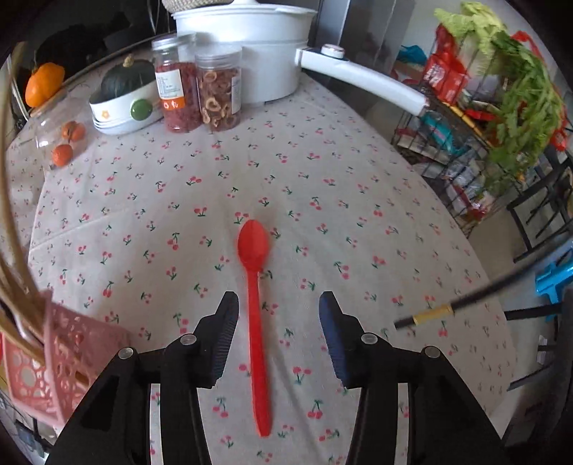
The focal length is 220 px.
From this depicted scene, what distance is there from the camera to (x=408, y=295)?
0.627ft

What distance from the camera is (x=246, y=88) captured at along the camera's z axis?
0.266m

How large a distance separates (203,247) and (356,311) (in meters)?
0.150

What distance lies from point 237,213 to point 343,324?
0.161 metres

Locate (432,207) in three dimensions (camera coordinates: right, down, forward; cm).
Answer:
(21.4, -4.8, 25.3)

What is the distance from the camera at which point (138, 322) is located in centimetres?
15.5

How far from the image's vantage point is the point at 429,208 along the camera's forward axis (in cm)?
25.1

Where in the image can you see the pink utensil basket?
(53, 361)

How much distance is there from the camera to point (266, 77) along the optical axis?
0.262m

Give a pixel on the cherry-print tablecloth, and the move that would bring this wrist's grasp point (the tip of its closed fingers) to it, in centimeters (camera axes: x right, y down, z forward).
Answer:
[322, 186], offset (4.9, -9.9, 11.6)

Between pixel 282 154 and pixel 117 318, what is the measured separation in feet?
0.863

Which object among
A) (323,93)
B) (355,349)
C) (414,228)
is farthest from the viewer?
(323,93)

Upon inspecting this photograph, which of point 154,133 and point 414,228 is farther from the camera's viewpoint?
point 154,133

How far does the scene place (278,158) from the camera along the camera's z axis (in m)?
0.260

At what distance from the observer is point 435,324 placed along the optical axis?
0.176 metres

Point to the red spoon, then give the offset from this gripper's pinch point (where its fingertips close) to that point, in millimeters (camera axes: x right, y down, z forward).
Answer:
[256, 293], offset (-20, 9, 48)

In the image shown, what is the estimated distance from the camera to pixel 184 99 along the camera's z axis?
0.226 metres

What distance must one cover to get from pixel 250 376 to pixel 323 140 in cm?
30.1

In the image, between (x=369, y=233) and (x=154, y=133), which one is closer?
(x=369, y=233)

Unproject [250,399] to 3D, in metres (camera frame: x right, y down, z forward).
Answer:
(-0.023, 0.123, 0.138)
